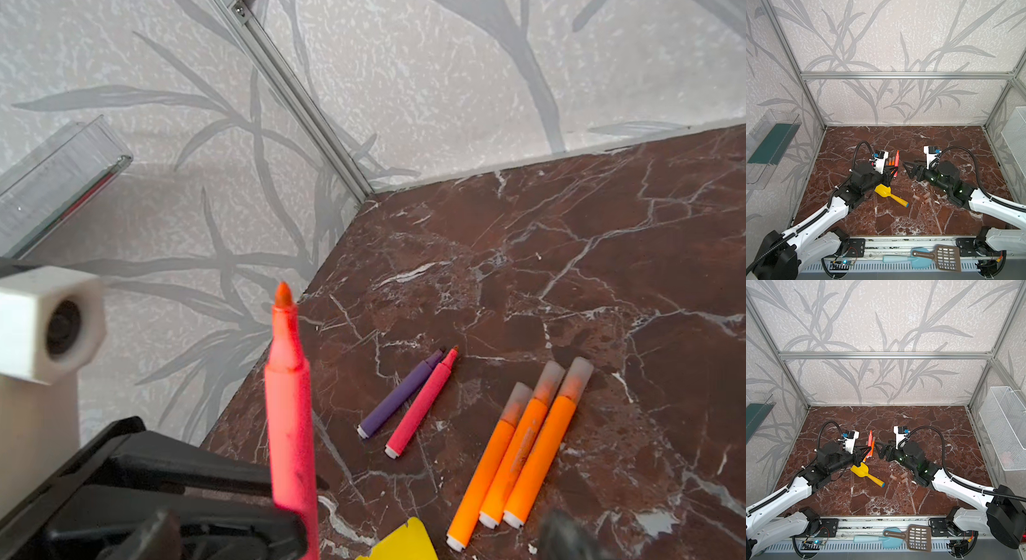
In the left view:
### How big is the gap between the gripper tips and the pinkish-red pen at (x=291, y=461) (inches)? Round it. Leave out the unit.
2

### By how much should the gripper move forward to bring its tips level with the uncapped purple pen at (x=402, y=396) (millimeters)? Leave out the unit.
280

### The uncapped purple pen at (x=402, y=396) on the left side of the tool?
No.

